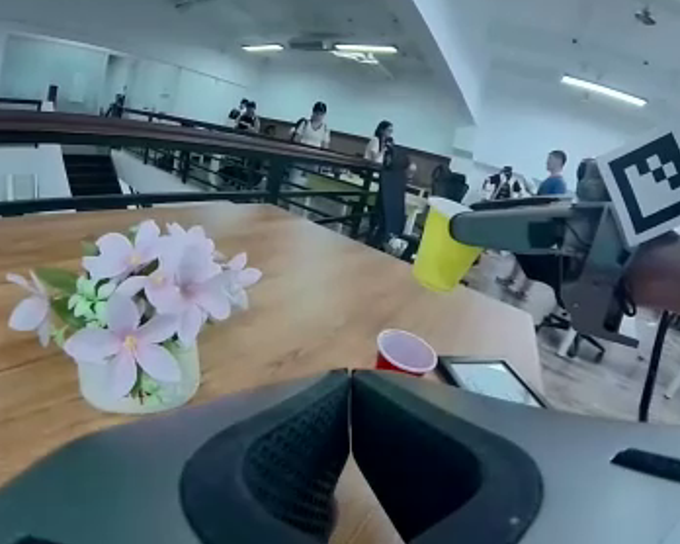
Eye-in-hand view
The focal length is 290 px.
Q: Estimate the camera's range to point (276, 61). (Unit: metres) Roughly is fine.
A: 5.20 metres
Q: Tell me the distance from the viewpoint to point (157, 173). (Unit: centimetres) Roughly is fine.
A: 383 centimetres
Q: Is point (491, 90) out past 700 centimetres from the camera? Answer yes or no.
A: No
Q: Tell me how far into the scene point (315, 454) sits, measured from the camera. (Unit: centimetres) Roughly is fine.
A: 9 centimetres
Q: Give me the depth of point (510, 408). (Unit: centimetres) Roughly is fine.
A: 7 centimetres
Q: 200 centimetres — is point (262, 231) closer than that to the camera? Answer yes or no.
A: Yes
